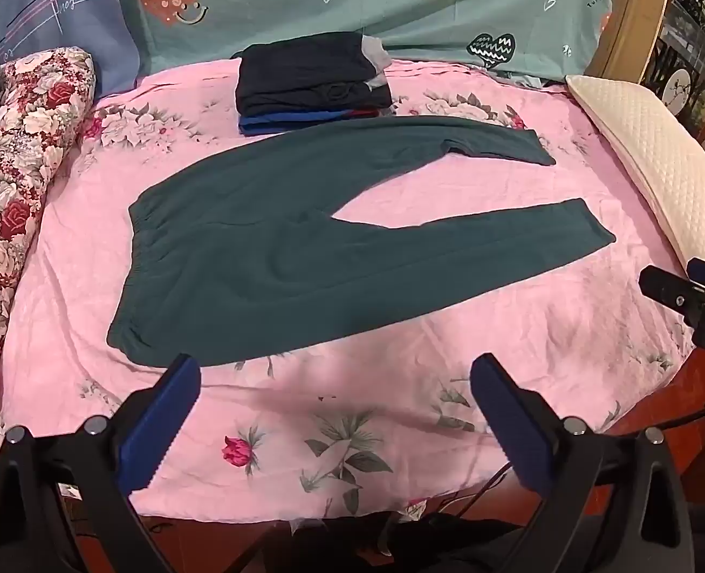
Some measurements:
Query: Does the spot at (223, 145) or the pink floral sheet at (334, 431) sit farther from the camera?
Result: Probably the spot at (223, 145).
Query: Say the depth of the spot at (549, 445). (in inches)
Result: About 2.5 in.
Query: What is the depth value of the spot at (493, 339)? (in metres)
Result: Estimated at 0.325 m.
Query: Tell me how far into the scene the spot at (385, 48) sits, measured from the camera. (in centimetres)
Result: About 60.0 cm.
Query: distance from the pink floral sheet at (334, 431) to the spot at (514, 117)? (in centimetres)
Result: Looks like 67.9 cm.
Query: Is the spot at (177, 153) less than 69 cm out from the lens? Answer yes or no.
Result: yes
